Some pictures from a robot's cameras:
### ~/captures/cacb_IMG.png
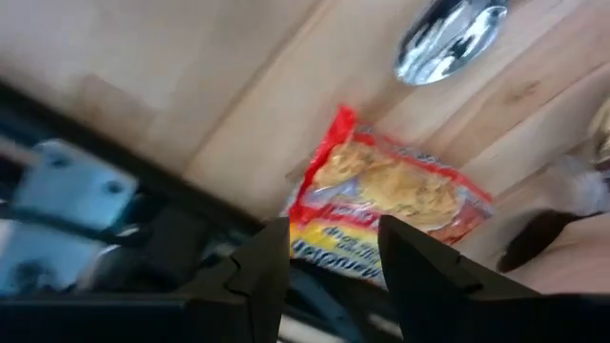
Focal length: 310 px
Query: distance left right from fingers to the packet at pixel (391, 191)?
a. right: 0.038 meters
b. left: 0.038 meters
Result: a
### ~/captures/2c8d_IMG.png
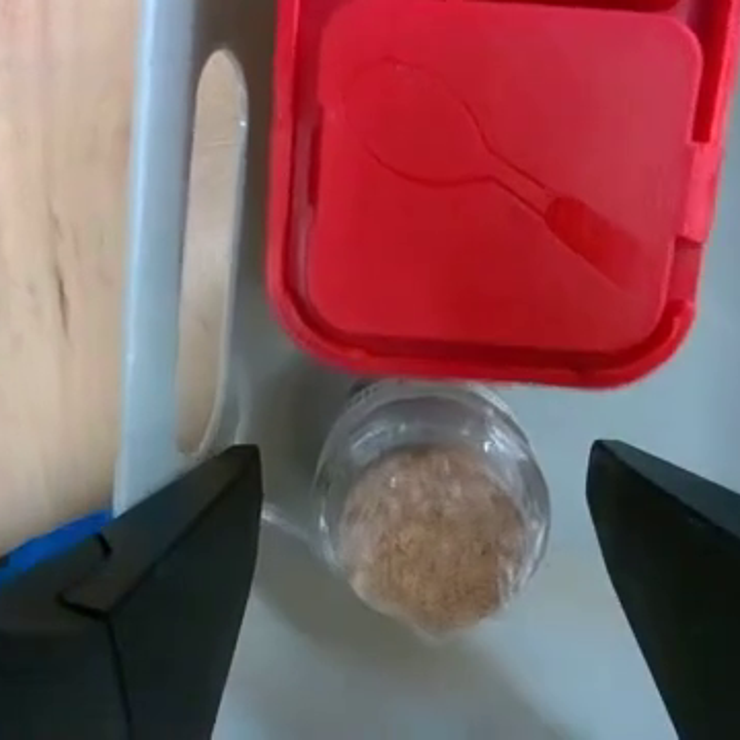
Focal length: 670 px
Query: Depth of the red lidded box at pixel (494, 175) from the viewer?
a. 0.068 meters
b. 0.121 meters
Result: a
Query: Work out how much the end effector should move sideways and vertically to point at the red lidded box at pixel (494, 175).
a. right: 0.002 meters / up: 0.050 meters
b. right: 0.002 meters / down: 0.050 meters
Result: a
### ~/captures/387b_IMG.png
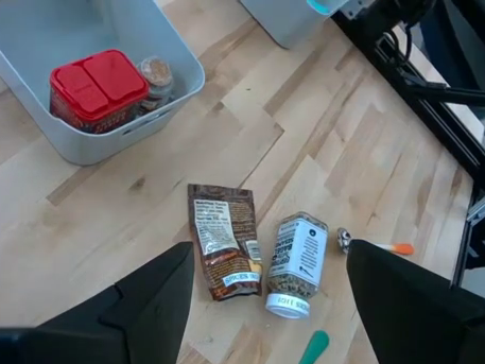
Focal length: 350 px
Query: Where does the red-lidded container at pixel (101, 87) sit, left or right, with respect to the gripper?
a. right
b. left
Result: b
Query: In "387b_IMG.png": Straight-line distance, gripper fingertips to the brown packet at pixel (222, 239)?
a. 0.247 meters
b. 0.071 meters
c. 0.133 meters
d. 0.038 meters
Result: a
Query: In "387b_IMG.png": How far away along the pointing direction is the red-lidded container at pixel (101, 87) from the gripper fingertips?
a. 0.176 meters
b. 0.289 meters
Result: a
